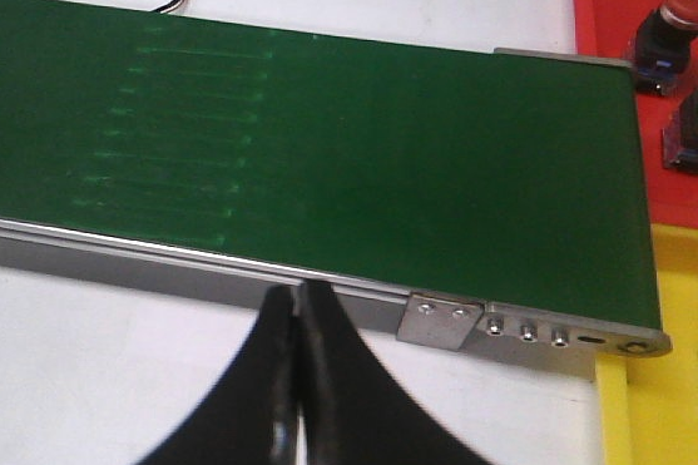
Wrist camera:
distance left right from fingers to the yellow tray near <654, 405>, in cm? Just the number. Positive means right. 18.2
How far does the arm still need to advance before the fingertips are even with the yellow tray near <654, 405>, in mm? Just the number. 151
